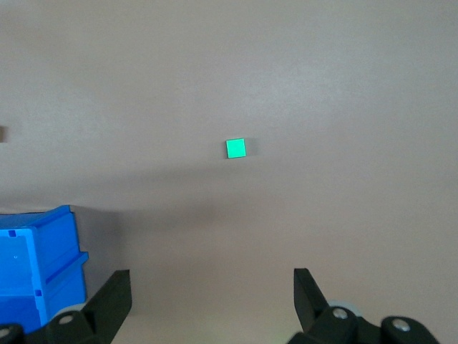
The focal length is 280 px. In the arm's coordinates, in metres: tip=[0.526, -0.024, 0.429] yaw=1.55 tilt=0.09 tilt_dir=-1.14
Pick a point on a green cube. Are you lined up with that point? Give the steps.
Green cube: at (236, 146)
Where the gripper would land: (240, 169)
Gap right in the picture ≈ -0.007 m
Gap up in the picture ≈ 0.050 m
Picture right, in the arm's axes = (cos(yaw), sin(yaw)) = (cos(1.55), sin(1.55)) = (0.021, 1.000)
Picture up, in the arm's axes = (-sin(yaw), cos(yaw)) = (-1.000, 0.021)
Move = gap right * picture right + gap up * picture up = -0.007 * (0.021, 1.000) + 0.050 * (-1.000, 0.021) = (-0.050, -0.006) m
Goal = tip + move = (0.526, -0.024) + (-0.050, -0.006) = (0.476, -0.030) m
Length of the move = sqrt((-0.050)^2 + (-0.006)^2) = 0.050 m
Lined up (within 0.02 m)? 0.050 >= 0.02, so no
